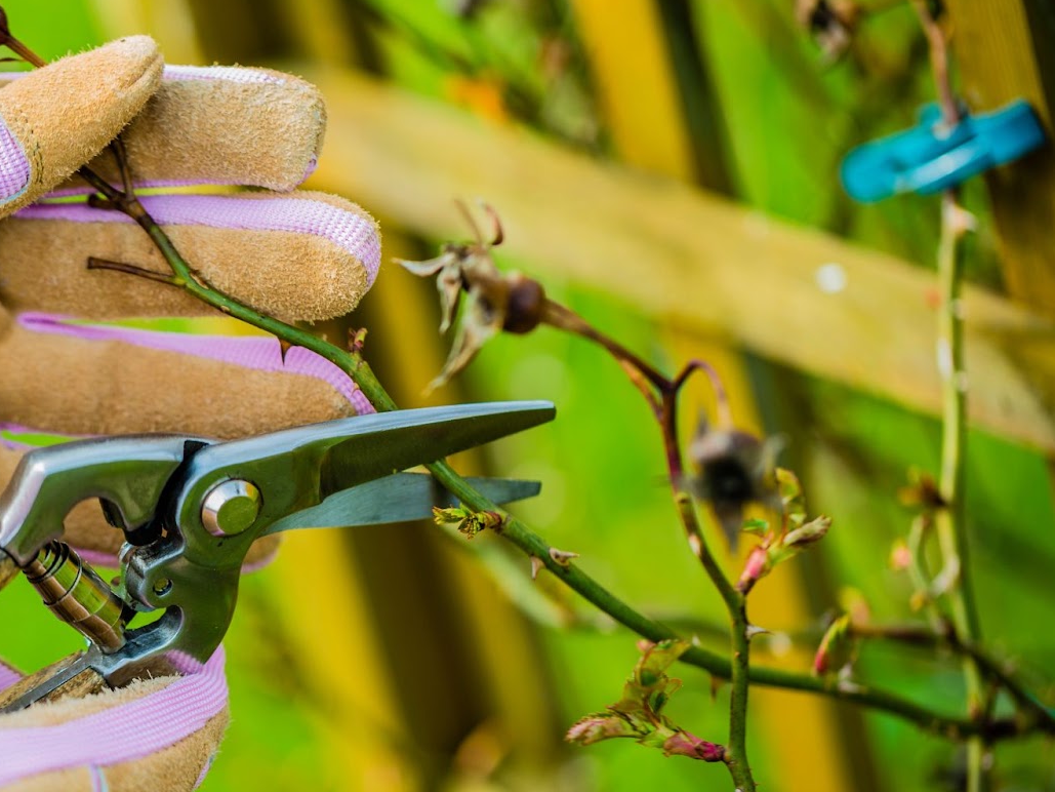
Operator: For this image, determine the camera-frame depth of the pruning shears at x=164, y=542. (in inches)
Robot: about 16.0in
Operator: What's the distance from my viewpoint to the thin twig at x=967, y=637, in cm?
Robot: about 46.0cm
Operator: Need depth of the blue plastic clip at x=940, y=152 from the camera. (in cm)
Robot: about 44.3cm
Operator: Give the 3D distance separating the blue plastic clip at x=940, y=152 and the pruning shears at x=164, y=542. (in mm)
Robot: about 189mm
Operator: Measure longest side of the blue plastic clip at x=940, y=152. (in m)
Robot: about 0.045m
